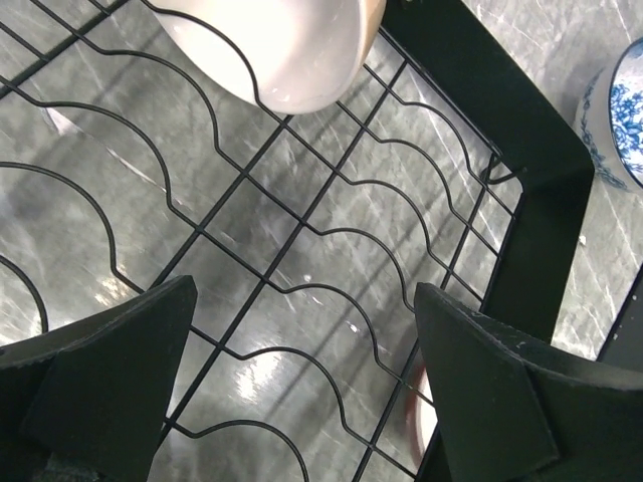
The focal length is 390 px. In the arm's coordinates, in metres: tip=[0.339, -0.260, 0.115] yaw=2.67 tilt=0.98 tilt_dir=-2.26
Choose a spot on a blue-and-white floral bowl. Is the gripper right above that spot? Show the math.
Blue-and-white floral bowl: pixel (608, 123)
Where the gripper would land: (263, 282)
Offset right in the image ≈ 0.229 m
Offset up in the image ≈ 0.111 m
Image right, in the arm's axes = (cos(yaw), sin(yaw)) = (cos(2.67), sin(2.67)) = (-0.891, 0.454)
Image up, in the arm's axes = (-sin(yaw), cos(yaw)) = (-0.454, -0.891)
Move = offset right × image right + offset up × image up = 0.229 × (-0.891, 0.454) + 0.111 × (-0.454, -0.891) = (-0.254, 0.005) m
Goal = tip + move = (0.339, -0.260) + (-0.254, 0.005) = (0.085, -0.255) m
Length of the move = √((-0.254)² + 0.005²) = 0.254 m
Lined up (within 0.02 m)? 0.254 ≥ 0.02, so no
